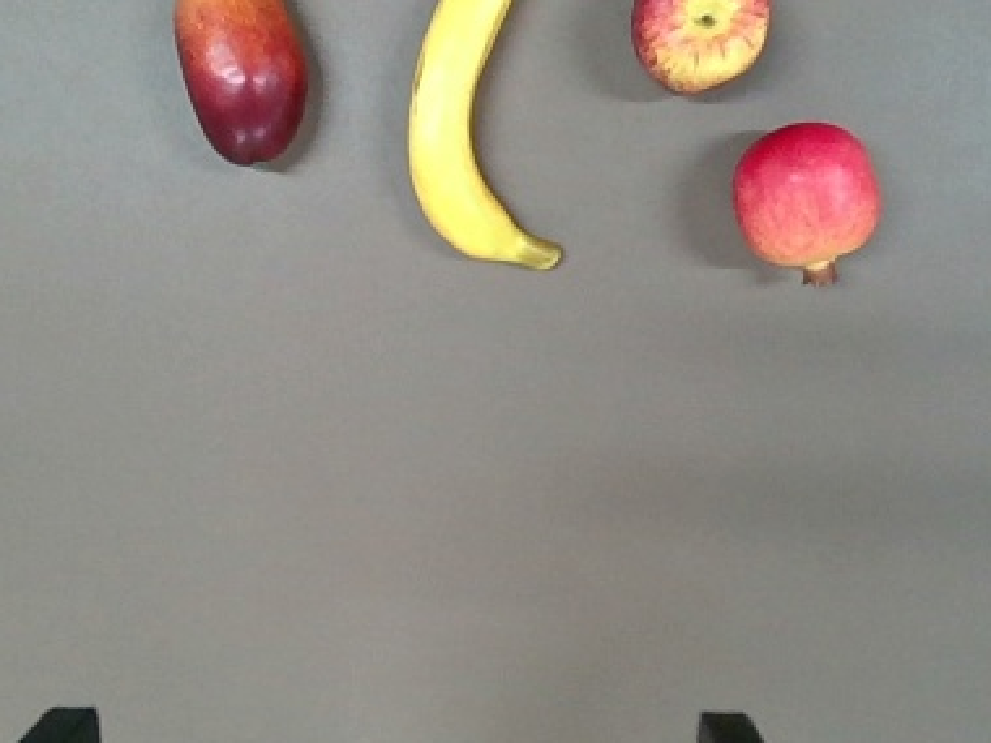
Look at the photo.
the pomegranate at (804, 183) est. width ... 7.6 cm
lens-to-red apple at (700, 6) distance ... 51.0 cm
the red-yellow oval fruit at (236, 35) distance to camera ... 53.7 cm
